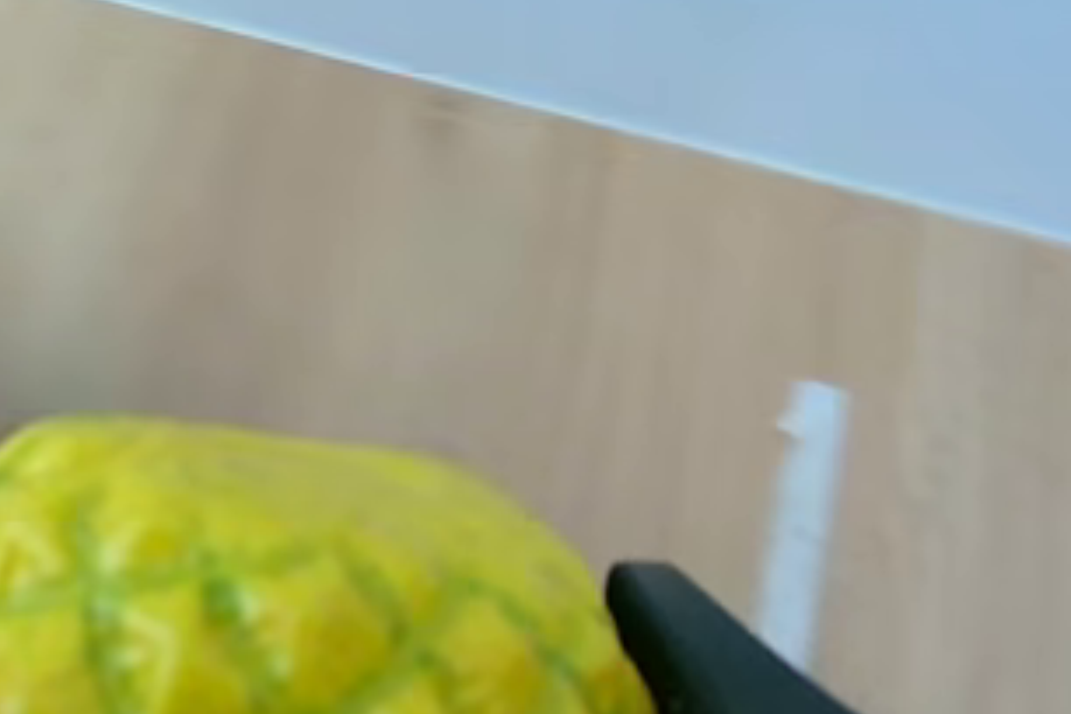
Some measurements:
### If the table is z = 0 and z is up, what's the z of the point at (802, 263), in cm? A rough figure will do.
0

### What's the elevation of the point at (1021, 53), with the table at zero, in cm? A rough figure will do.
7

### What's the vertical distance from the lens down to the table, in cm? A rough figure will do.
32

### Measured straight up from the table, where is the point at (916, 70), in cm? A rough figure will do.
6

